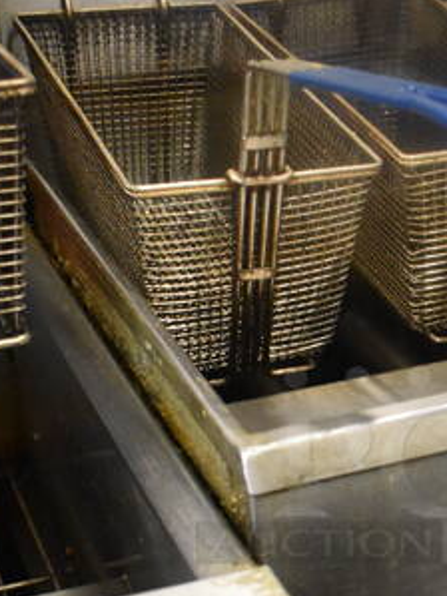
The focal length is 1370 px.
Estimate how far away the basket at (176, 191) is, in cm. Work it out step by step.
Opposite edges: (32, 14), (305, 368)
Real size ~ 33.3 cm
Size in pixels = sqrt((305 - 32)**2 + (368 - 14)**2) = 447 px
Distance = focal length * real size / size in pixels = 1370 * 33.3 / 447 = 102.1 cm
